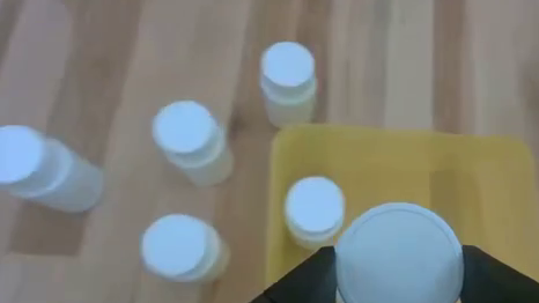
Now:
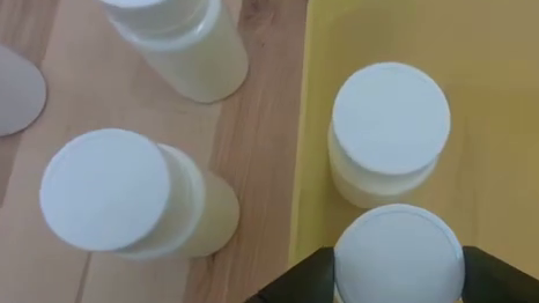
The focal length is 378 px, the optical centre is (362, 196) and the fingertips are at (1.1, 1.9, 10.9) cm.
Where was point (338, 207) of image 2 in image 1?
[291, 251]
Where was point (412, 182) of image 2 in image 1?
[329, 234]
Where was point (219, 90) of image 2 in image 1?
[216, 180]
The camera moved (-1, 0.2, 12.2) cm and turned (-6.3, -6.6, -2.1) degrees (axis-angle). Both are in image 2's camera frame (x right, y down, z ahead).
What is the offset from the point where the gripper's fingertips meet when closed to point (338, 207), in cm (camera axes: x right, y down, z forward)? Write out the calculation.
In image 1: (291, 251)
Lens distortion: small
With the camera's turn undone = (291, 251) rotated by (6.3, 6.6, 2.1) degrees = (335, 207)
Parallax in x = 335 - 338 = -3 px, too small to triangulate
Estimated depth ≈ 17.8 cm
Right of the camera = (x - centre x) · depth / focal length = (338 - 362) · 17.8 / 378 = -1.1 cm
Down from the camera = (y - centre y) · depth / focal length = (207 - 196) · 17.8 / 378 = 0.5 cm
From the fingertips = (right, down, depth) - fingertips = (-1.1, 0.5, 17.8) - (1.1, 1.9, 10.9) = (-2.2, -1.4, 6.9) cm
Between the fingers? no
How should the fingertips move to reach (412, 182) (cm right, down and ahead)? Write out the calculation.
In image 1: (329, 234)
Lens distortion: small
With the camera's turn undone = (329, 234) rotated by (6.3, 6.6, 2.1) degrees = (372, 192)
Parallax in x = 372 - 412 = -40 px
Pixels from centre = 372 - 362 = 10 px
Depth = (focal length · move right - pixels from centre · move ahead) / parallax = (378 · (-1) - 10 · 12.2) / (-40) = (-378 - 122) / (-40) = -500 / (-40) = 12.5 cm
Right of the camera = (x - centre x) · depth / focal length = (412 - 362) · 12.5 / 378 = 1.7 cm
Down from the camera = (y - centre y) · depth / focal length = (182 - 196) · 12.5 / 378 = -0.5 cm
From the fingertips = (right, down, depth) - fingertips = (1.7, -0.5, 12.5) - (1.1, 1.9, 10.9) = (0.6, -2.4, 1.6) cm
Between the fingers? no
